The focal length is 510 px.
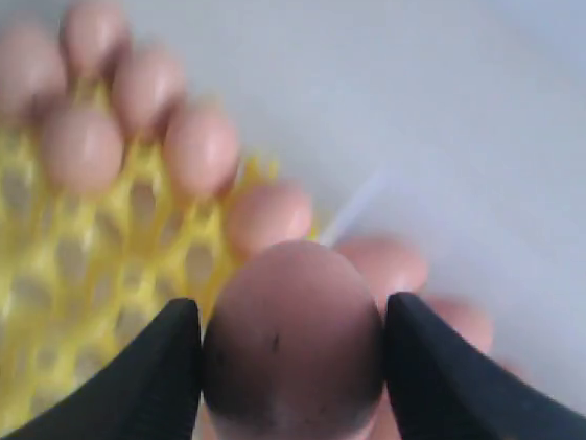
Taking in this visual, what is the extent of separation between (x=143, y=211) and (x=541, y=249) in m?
0.270

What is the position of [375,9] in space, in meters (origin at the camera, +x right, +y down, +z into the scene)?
(0.067, -0.170, 0.411)

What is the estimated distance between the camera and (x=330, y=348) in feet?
0.360

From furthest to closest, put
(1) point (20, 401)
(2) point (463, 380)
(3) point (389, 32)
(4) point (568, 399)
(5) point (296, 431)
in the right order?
(3) point (389, 32)
(4) point (568, 399)
(1) point (20, 401)
(5) point (296, 431)
(2) point (463, 380)

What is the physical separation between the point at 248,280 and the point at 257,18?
31.5cm

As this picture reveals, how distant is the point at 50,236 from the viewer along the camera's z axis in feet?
0.864

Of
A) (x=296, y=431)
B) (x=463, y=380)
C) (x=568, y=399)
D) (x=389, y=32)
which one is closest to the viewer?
(x=463, y=380)

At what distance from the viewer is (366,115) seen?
1.235 ft

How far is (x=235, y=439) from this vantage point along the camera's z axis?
0.114 m

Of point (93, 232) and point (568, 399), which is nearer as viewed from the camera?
point (93, 232)

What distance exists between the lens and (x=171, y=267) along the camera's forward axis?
27.1 centimetres

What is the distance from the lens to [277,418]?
108 millimetres

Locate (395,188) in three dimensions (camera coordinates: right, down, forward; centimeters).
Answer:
(7.1, -2.2, 36.0)

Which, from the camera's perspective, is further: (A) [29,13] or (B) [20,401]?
(A) [29,13]

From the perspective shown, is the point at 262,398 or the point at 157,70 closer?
the point at 262,398

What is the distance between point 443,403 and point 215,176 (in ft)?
0.688

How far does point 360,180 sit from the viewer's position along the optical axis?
14.04 inches

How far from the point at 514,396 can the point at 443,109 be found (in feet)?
1.128

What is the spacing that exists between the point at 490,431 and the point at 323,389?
46 millimetres

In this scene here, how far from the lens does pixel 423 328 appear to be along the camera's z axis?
0.098 metres

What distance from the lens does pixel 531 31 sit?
436mm

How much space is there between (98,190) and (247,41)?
0.571 ft

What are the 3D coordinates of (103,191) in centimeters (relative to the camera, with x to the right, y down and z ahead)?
(-10.0, -1.5, 27.2)
